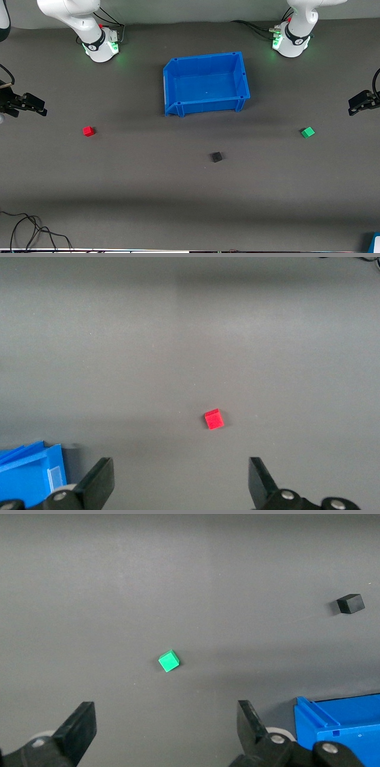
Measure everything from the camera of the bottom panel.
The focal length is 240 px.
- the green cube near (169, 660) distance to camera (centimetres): 56.9
